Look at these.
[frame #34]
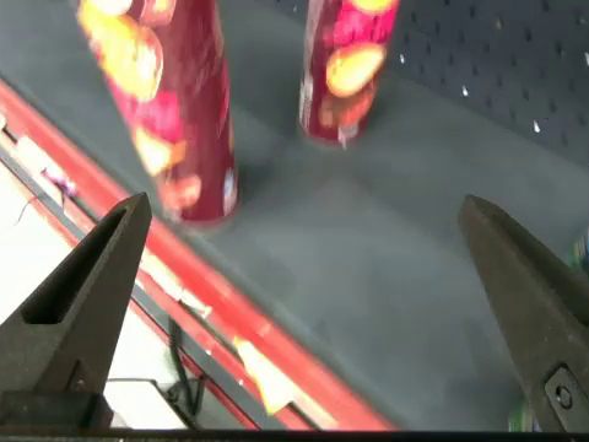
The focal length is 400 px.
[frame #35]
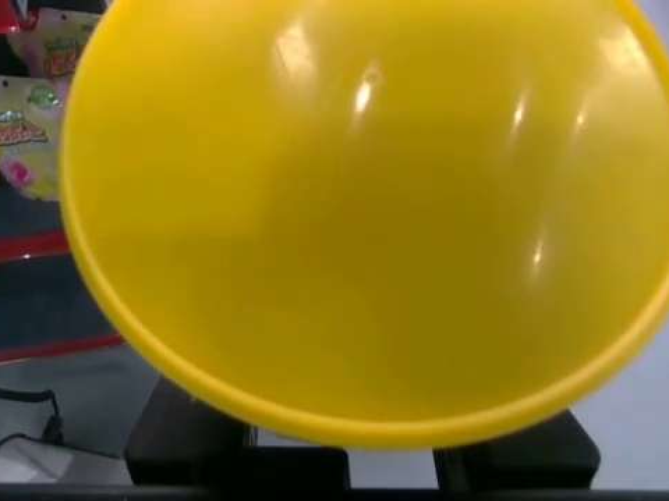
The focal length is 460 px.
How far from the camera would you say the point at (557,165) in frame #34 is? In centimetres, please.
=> 37.1 cm
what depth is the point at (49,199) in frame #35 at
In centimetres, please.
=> 70.2 cm
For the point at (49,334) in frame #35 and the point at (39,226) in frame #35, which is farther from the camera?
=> the point at (49,334) in frame #35
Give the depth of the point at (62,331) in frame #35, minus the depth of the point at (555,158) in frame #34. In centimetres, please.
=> 63.1 cm
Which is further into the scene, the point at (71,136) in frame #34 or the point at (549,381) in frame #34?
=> the point at (71,136) in frame #34
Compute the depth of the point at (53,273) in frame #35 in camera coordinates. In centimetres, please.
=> 104.3 cm
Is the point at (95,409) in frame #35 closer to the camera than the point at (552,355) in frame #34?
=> no
